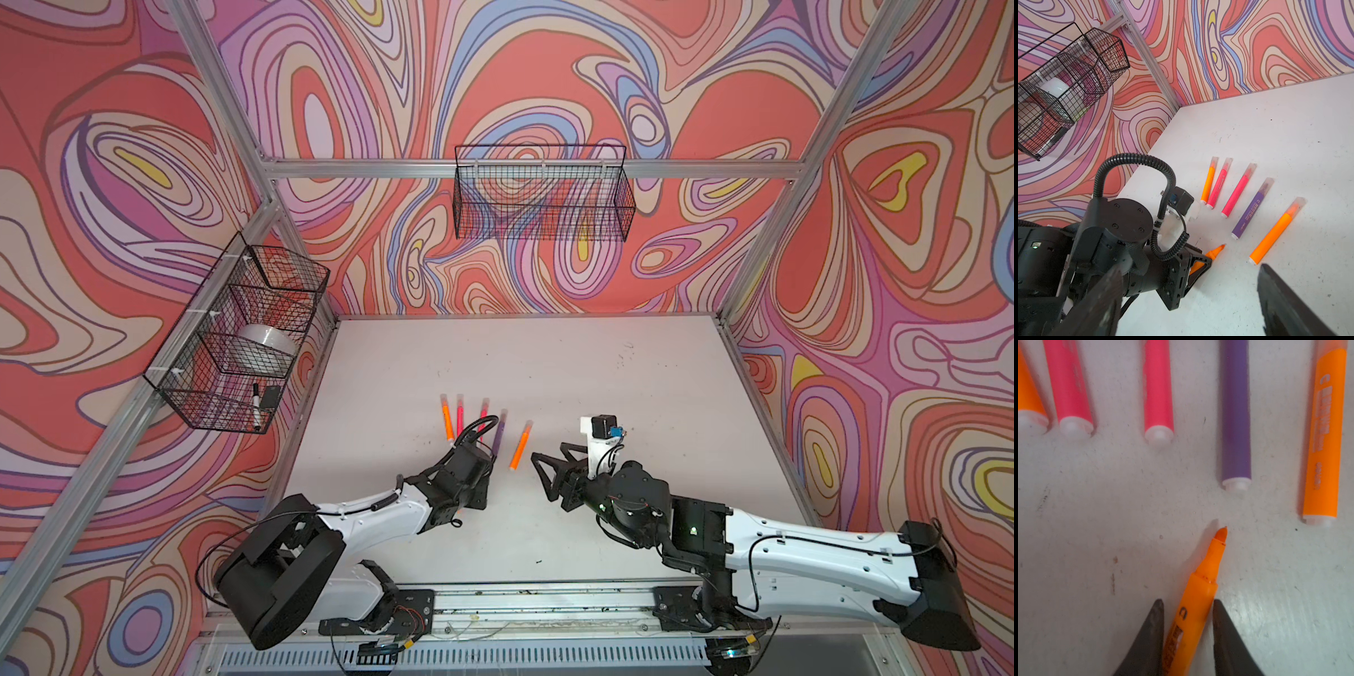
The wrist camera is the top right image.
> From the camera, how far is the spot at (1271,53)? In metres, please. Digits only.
0.56
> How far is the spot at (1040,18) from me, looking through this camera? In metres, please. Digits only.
0.53
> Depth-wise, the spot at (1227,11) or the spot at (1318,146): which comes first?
spot at (1318,146)
